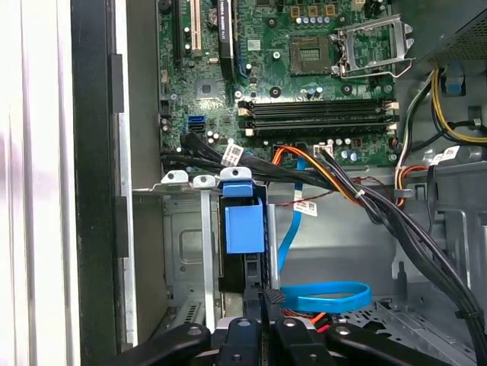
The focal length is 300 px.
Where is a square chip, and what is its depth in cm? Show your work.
Location: (308, 51)
Edges: (290, 56), (330, 54)
Size in the image = sqrt((330 - 290)**2 + (56 - 54)**2) = 40 px
True size ~ 4.1 cm
Distance = focal length * true size / size in the image = 300 * 4.1 / 40 = 30.8 cm
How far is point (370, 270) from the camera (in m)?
0.325
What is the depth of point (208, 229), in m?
0.171
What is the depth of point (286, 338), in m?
0.099
